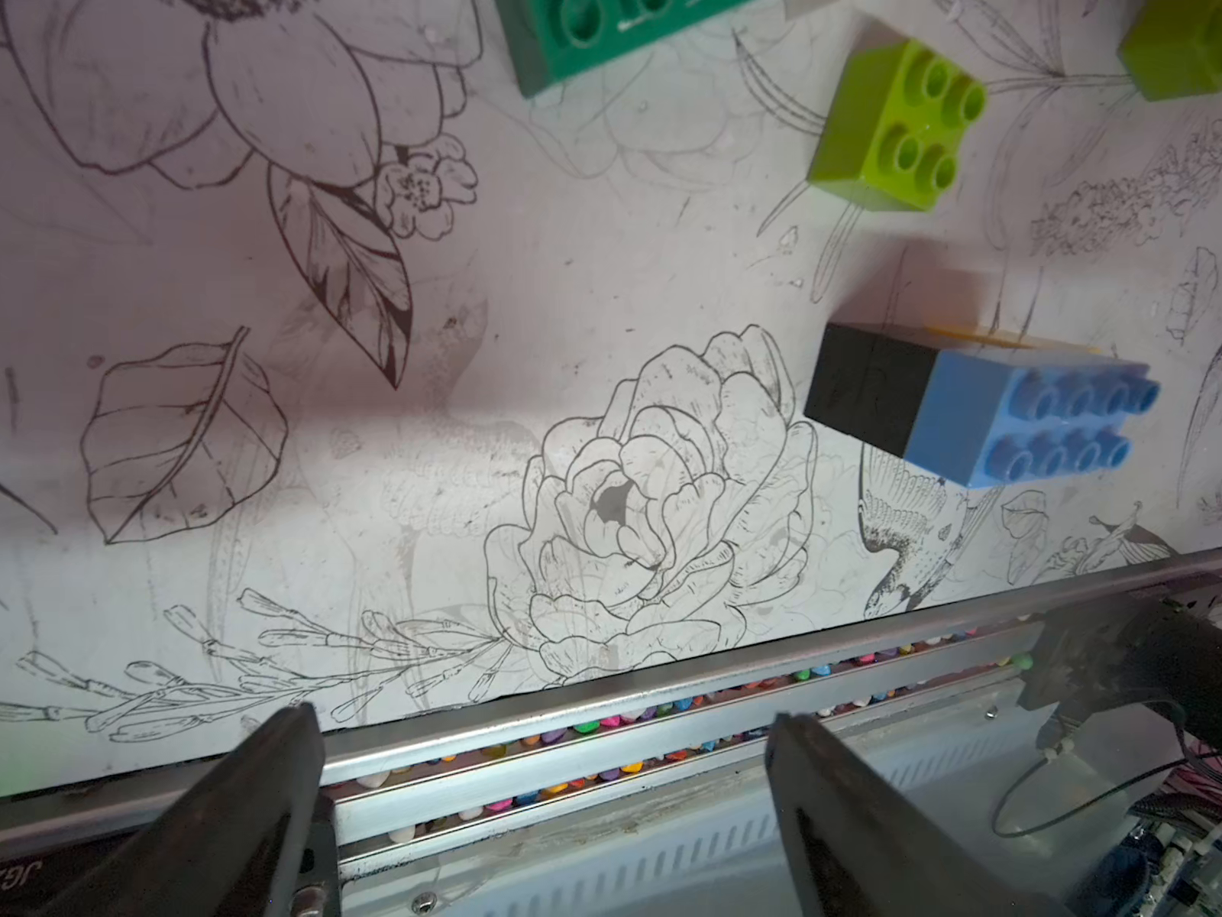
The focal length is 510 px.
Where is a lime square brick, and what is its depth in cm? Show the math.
Location: (906, 109)
Endpoints: (833, 101), (958, 152)
Size in pixels = sqrt((958 - 833)^2 + (152 - 101)^2) = 135 px
Actual size ≈ 3.8 cm
Depth = focal length * actual size / size in pixels = 510 * 3.8 / 135 = 14.4 cm
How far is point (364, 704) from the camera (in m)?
0.17
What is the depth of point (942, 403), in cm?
14.4
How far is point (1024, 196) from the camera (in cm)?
18.8
